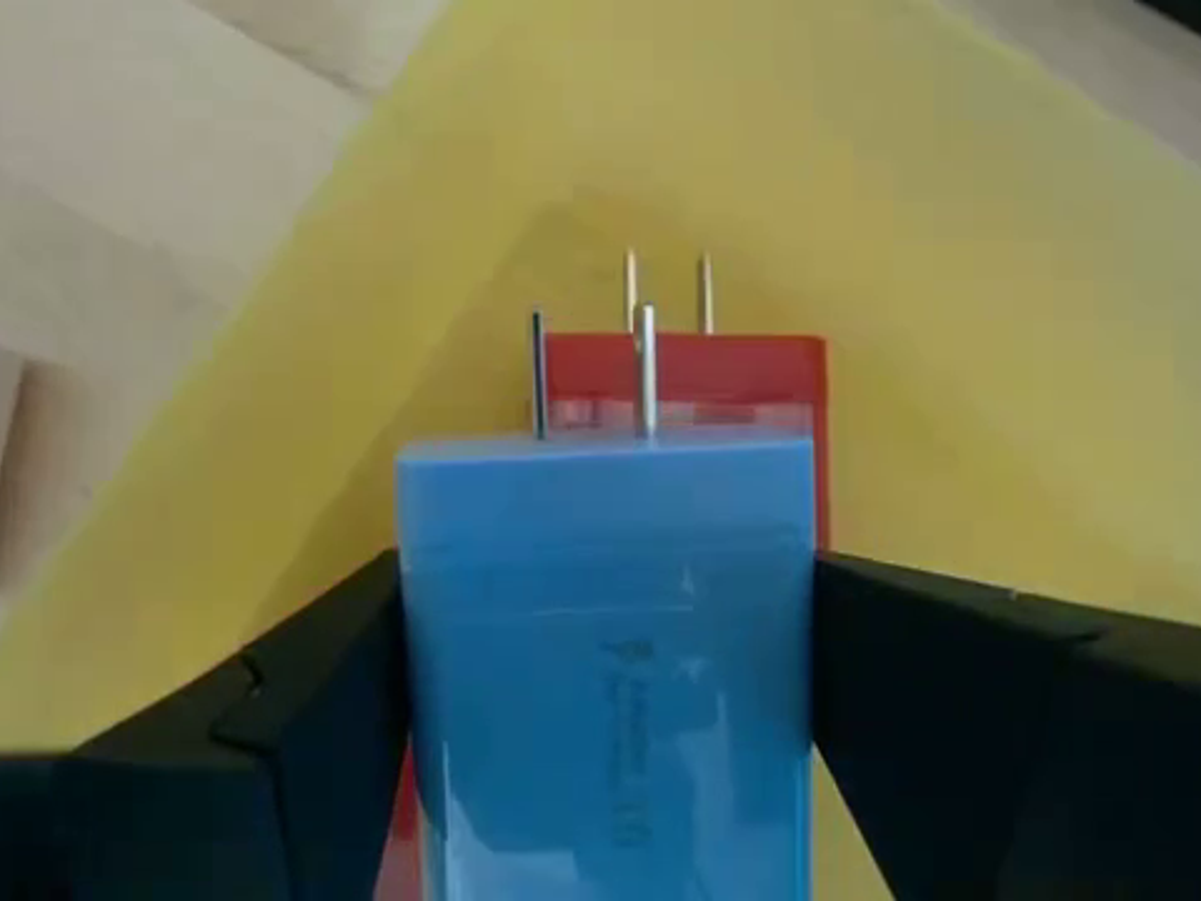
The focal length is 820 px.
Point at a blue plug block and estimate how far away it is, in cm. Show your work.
Pixel: (609, 554)
Opposite edges: (411, 666), (806, 666)
Span in pixels = 806 − 411 = 395 px
True span ≈ 4.2 cm
Depth = focal length × true span ÷ span in pixels = 820 × 4.2 ÷ 395 = 8.7 cm
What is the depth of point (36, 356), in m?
0.149
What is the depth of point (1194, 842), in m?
0.048
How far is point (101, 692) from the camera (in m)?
0.143
